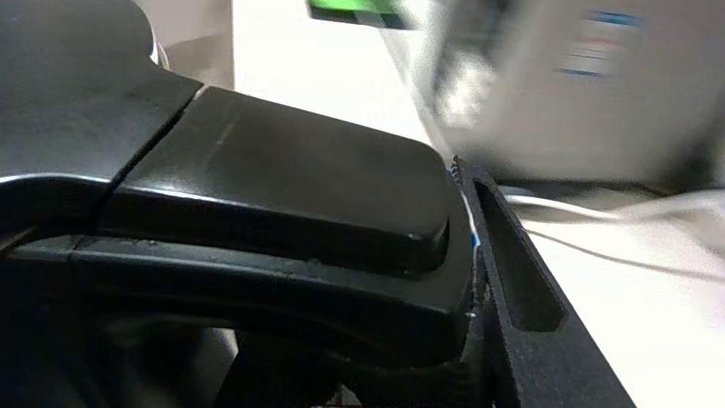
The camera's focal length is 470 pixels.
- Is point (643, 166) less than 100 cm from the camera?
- yes
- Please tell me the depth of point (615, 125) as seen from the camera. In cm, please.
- I'd estimate 54.2 cm.
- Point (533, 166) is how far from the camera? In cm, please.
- Somewhere near 57.0 cm.
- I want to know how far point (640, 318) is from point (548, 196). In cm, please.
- roughly 16.9 cm
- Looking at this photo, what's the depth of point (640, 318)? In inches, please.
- About 20.2 in from the camera.
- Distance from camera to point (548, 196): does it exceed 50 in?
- no
